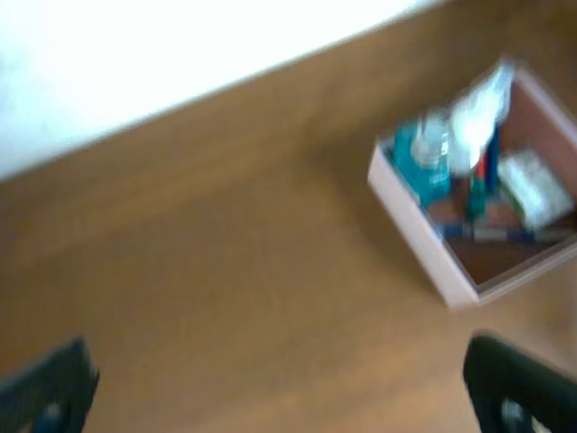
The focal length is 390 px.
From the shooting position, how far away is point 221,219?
0.526 meters

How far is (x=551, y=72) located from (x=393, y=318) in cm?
40.3

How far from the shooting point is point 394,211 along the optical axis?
1.592 ft

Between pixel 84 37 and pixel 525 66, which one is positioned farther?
pixel 525 66

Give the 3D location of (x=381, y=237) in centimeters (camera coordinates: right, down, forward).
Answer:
(11.8, 2.7, 49.7)

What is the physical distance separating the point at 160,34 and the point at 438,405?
21.29 inches

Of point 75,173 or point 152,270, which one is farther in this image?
point 75,173

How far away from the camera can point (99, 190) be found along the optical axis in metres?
0.558

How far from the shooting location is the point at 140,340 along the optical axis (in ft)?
1.612

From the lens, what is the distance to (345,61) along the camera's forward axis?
1.883 ft

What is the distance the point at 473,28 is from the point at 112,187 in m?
0.572

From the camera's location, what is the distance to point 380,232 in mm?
499

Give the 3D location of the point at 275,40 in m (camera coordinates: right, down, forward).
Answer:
(-0.018, -0.248, 0.548)

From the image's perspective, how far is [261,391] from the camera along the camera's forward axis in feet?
1.509

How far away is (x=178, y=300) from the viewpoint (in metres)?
0.501

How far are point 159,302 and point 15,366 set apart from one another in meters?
0.206

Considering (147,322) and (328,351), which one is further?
(147,322)

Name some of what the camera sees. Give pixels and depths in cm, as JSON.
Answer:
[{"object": "container", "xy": [426, 260], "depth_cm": 46.3}]
